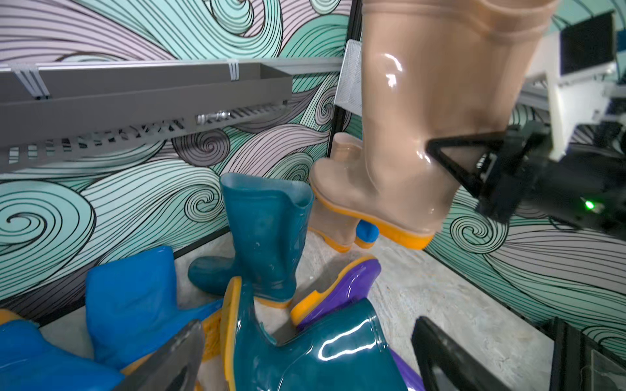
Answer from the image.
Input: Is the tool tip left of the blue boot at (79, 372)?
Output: no
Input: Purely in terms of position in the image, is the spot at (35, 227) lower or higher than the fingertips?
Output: The spot at (35, 227) is higher in the image.
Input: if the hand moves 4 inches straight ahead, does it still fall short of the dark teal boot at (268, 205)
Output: yes
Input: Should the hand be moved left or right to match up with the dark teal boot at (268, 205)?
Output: The dark teal boot at (268, 205) is positioned to the gripper's left.
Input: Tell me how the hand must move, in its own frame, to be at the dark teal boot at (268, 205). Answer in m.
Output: The TCP reaches the dark teal boot at (268, 205) after a tool-frame translation of 0.061 meters to the left, 0.071 meters down and 0.232 meters forward.
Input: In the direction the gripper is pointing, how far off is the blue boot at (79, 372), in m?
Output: In the gripper's forward direction, the gap from the tips to the blue boot at (79, 372) measures 0.106 meters.
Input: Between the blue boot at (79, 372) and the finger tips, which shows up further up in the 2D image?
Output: In the 2D image, the finger tips appear further up.
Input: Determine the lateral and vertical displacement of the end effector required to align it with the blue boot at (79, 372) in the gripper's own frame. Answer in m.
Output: The alignment correction needed for the blue boot at (79, 372) in the gripper's frame is 0.316 meters to the left and 0.246 meters down.
